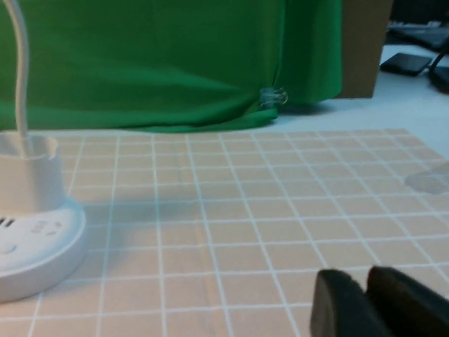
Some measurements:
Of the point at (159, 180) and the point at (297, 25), the point at (297, 25) is higher.
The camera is 25.5 centimetres above the tabletop.
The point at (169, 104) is 3.3 centimetres above the tabletop.
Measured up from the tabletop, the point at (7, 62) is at 9.0 centimetres.
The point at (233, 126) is 0.0 centimetres above the tabletop.
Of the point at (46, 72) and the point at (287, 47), the point at (46, 72) is lower.
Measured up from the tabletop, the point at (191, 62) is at 8.9 centimetres.
